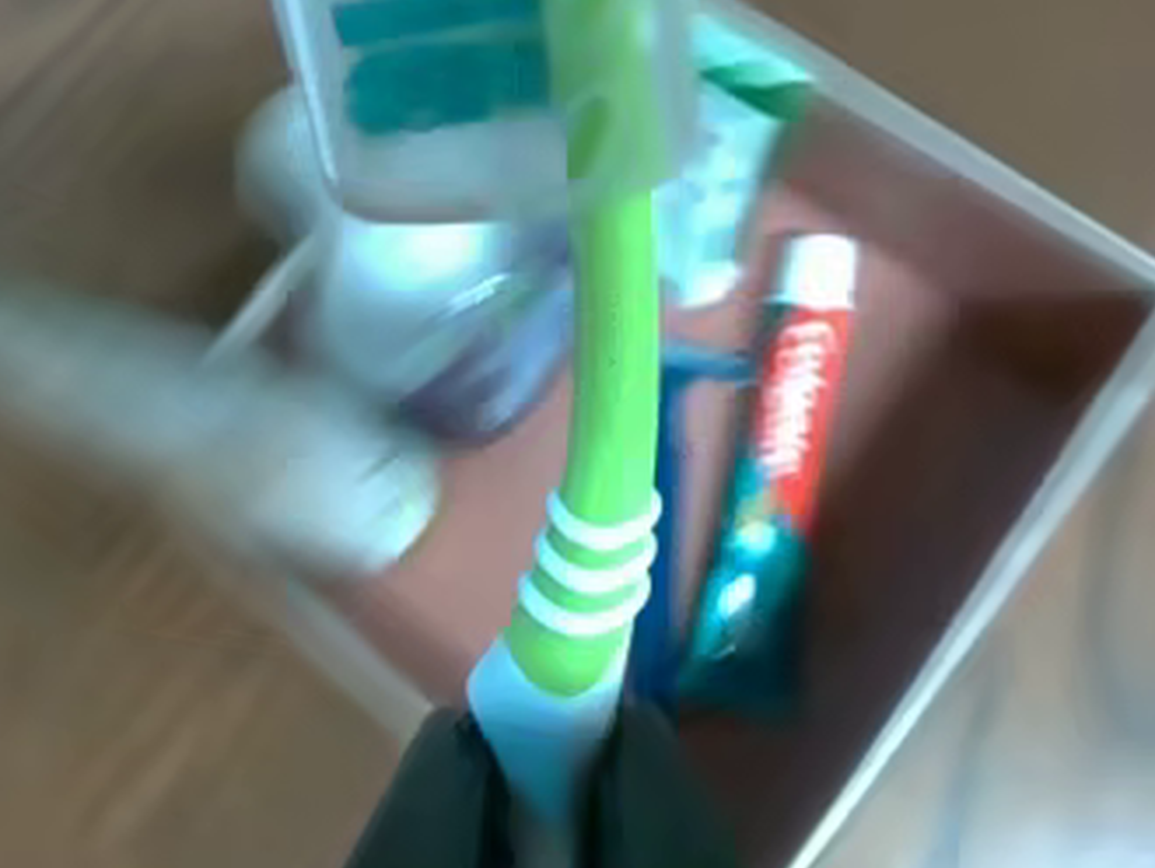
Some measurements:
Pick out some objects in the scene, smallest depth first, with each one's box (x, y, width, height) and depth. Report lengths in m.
green white packet: [658, 18, 154, 290]; 0.301 m
toothpaste tube: [679, 234, 179, 480]; 0.337 m
blue plastic object: [626, 340, 130, 370]; 0.347 m

